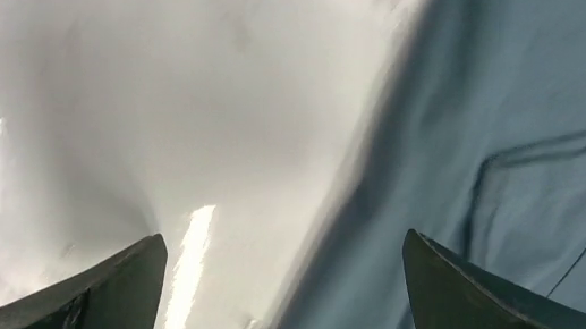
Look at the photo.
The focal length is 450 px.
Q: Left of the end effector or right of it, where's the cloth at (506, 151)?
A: right
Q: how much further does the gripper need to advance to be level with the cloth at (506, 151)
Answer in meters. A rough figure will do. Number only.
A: 0.06
